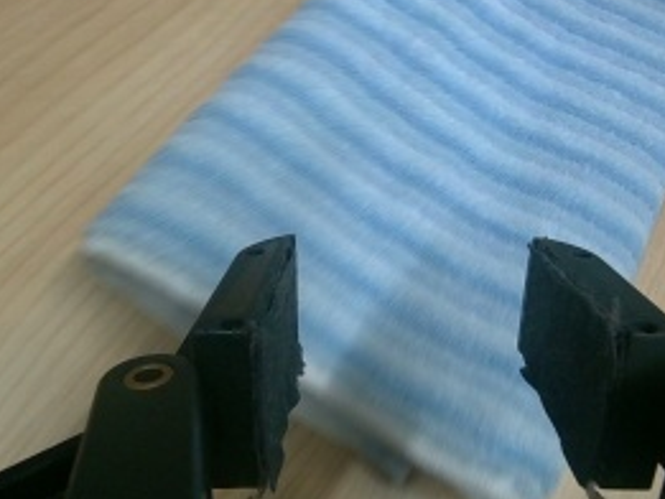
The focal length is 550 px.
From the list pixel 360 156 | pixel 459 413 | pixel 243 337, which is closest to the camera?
pixel 243 337

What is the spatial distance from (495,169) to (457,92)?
33 mm

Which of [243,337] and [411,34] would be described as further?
[411,34]

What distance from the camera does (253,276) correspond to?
88mm

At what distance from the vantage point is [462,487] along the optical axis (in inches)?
5.41

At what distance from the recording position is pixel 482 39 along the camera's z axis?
0.678 ft

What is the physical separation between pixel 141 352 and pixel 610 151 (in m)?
0.165

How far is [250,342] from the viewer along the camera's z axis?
0.072 meters

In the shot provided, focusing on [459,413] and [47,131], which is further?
[47,131]

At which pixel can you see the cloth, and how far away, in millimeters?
(485, 199), 173 millimeters

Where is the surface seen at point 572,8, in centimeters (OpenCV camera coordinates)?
(9.7, -9.7, 21.9)

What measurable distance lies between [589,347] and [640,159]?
0.456ft

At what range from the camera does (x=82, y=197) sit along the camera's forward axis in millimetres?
167

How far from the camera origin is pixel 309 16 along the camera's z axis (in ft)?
0.649

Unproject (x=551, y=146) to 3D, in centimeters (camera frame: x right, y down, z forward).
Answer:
(7.6, -3.6, 18.8)

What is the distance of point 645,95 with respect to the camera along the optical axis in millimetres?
201

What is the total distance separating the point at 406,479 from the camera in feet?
0.474

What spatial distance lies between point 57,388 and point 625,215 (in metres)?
0.176
